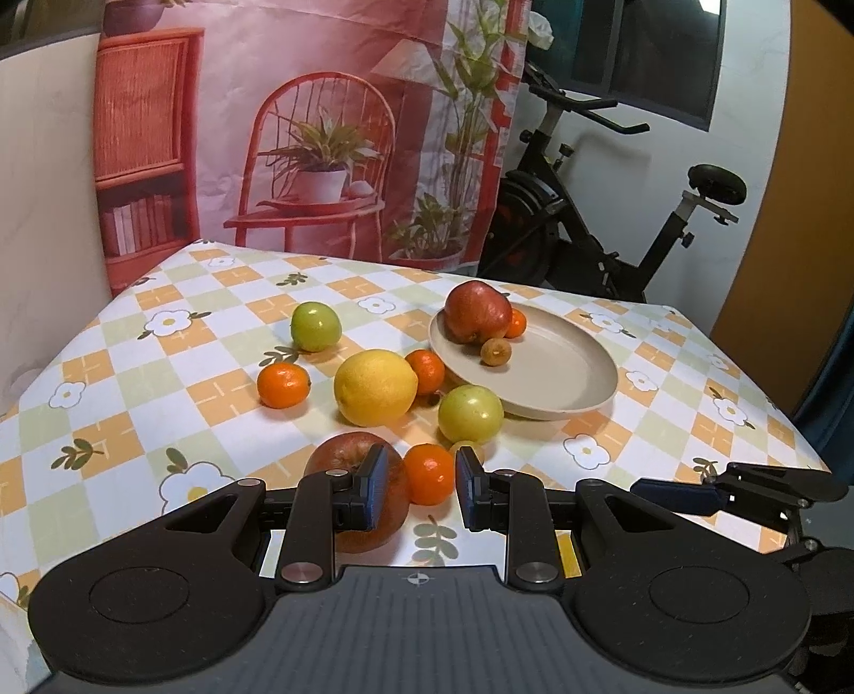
Counting objects from the left edge of the photo, would the brown fruit at (x=479, y=314) be counted before the small orange at (x=283, y=384)?
Answer: no
Suppose the small orange at (x=283, y=384) gets carried past the brown fruit at (x=479, y=314) to its far side. Would it go right or left across the image?
Answer: right
